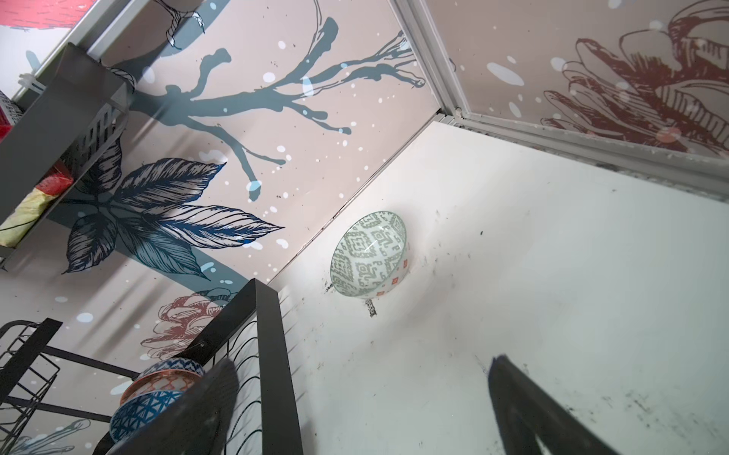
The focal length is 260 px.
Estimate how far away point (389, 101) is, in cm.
51.6
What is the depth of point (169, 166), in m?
0.445
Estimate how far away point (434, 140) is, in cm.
47.4
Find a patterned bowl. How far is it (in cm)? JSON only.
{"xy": [373, 248], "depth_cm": 38.3}
